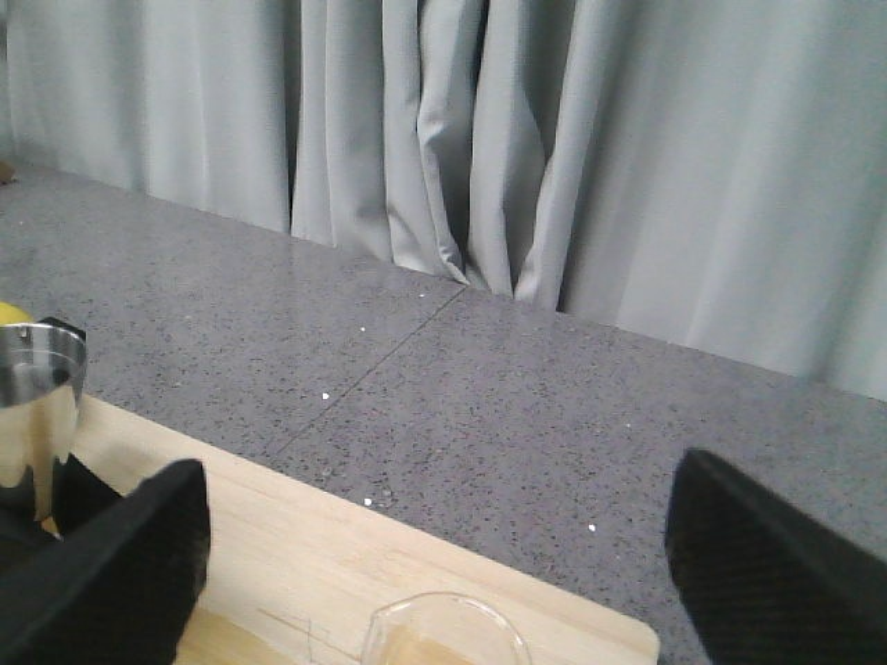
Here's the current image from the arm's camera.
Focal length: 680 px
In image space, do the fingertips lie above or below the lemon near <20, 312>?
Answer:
Below
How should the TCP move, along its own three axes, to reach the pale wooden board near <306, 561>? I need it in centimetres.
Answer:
Left 6.0 cm; down 13.1 cm; forward 14.1 cm
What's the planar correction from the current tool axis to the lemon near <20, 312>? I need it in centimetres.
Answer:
Left 21.2 cm; down 4.7 cm
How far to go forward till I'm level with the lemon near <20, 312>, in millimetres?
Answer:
~226 mm
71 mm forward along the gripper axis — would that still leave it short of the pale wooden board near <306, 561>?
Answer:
Yes
